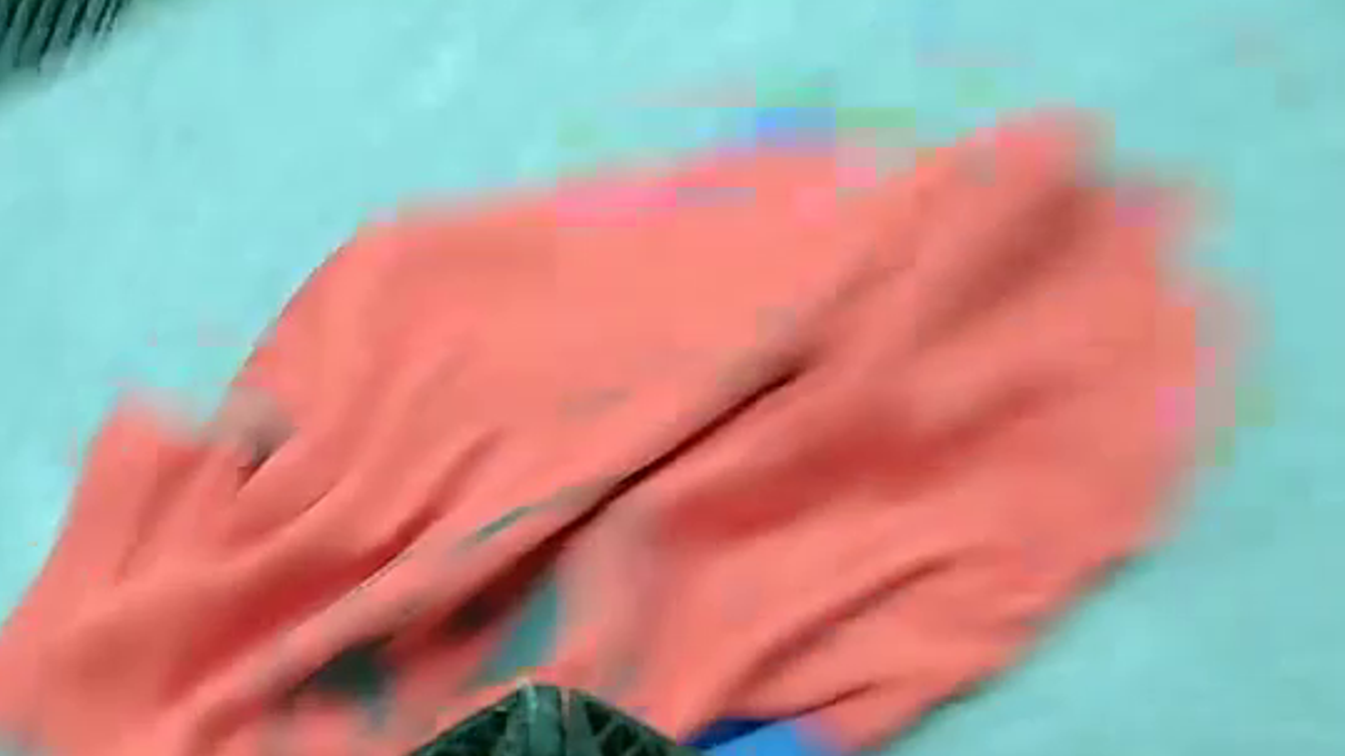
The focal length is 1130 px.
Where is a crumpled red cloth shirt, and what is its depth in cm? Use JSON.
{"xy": [660, 422], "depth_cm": 28.9}
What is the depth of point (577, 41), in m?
0.344
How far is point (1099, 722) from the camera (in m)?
0.282
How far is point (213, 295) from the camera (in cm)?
34.1
